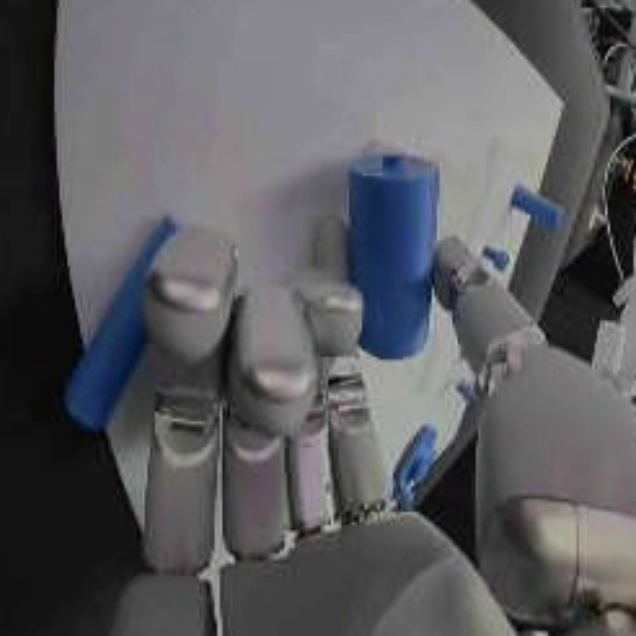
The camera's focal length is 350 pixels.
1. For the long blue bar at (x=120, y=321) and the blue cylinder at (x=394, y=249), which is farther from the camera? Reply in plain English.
The blue cylinder, it's more distant.
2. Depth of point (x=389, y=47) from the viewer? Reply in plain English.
Depth: 4.7 inches.
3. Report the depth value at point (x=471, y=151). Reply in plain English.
About 7.3 inches from the camera.
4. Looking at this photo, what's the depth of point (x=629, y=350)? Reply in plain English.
Approximately 10.9 inches.
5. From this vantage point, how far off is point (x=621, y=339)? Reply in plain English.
Depth: 11.1 inches.
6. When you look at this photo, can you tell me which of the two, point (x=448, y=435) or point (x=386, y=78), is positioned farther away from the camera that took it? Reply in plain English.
It would be point (x=448, y=435).
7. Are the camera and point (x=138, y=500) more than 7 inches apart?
nope
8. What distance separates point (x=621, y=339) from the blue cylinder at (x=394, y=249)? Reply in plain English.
It comes to 13.6 inches.
